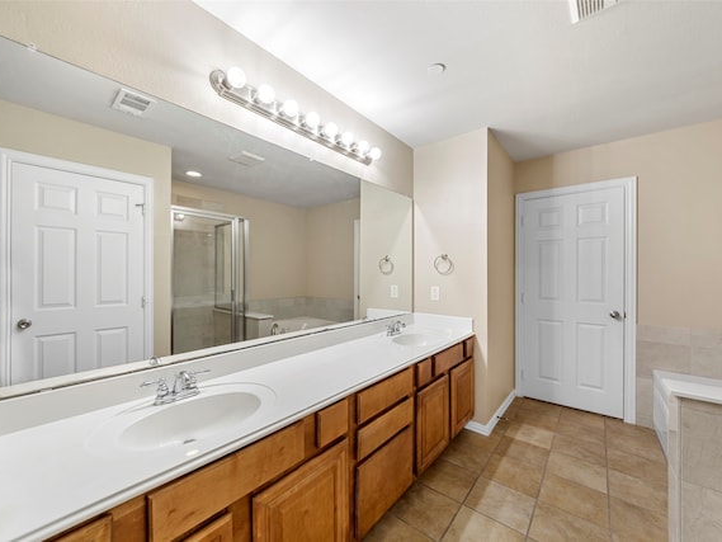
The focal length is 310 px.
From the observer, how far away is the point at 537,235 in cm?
305

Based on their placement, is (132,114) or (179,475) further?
(132,114)

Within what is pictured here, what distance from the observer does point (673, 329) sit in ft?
8.21

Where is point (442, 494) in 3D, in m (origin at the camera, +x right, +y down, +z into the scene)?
(0.45, 1.26, 1.80)

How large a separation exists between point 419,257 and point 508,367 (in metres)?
1.36

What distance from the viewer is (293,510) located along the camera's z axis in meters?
1.02

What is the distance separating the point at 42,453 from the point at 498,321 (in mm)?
2680

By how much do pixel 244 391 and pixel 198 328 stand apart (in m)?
0.36

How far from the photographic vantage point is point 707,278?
2.39 meters

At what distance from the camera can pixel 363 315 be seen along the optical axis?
7.52 feet

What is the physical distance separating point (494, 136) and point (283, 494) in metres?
2.68

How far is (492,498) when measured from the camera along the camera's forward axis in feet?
5.83

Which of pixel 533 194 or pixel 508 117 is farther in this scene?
pixel 533 194

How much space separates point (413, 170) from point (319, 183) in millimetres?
1136

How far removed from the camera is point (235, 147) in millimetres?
1467

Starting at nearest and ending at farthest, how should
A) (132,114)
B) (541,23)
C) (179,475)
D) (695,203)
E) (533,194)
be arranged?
(179,475) < (132,114) < (541,23) < (695,203) < (533,194)

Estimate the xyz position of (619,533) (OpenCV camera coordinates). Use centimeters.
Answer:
(123, 126, 157)

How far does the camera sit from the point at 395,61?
1.64 m

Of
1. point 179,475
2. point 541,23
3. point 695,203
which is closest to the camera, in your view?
point 179,475

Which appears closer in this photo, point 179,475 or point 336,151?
point 179,475

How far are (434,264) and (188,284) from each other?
1881mm

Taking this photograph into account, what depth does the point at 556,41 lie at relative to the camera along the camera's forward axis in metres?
1.53

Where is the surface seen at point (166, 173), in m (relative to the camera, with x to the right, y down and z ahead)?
(-0.79, -0.39, 1.23)
